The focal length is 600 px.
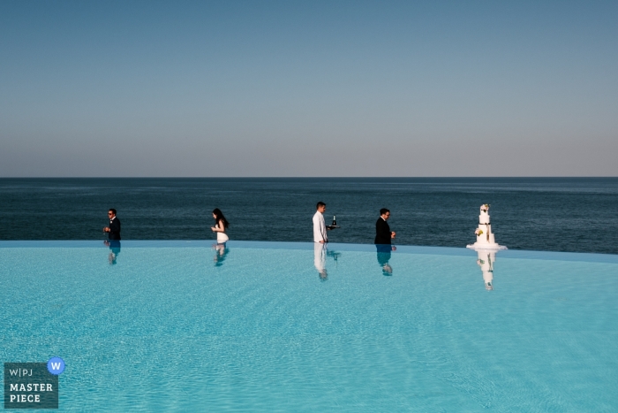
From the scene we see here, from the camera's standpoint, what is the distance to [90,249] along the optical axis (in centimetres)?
1431

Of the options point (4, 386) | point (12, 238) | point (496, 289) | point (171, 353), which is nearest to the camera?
point (4, 386)

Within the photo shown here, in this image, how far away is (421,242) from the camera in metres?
45.0

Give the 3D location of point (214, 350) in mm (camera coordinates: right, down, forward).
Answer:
(-1042, 1581, 6633)

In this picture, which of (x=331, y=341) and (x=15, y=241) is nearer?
(x=331, y=341)

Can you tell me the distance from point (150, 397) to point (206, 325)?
233 cm

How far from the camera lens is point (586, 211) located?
71375mm

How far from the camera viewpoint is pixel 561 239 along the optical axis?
4622 centimetres

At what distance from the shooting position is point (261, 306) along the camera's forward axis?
8.73 meters

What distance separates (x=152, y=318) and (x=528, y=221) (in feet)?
187

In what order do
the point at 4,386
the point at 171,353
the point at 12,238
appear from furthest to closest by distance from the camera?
the point at 12,238 > the point at 171,353 > the point at 4,386

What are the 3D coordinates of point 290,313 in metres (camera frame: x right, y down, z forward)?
(-0.25, 1.46, 8.27)

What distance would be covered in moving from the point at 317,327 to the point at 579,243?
136ft

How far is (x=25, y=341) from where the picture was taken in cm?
686

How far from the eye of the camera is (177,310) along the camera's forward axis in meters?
8.41

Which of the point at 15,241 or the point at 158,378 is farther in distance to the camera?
the point at 15,241

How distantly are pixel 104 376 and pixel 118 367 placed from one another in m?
0.27

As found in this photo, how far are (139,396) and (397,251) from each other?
9.49m

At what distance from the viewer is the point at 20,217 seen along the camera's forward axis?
6278 cm

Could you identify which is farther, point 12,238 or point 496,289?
point 12,238

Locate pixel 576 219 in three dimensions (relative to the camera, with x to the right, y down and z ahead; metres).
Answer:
(27.16, 1.34, 61.22)

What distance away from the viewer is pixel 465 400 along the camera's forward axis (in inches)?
209

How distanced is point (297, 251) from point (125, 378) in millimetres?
8685
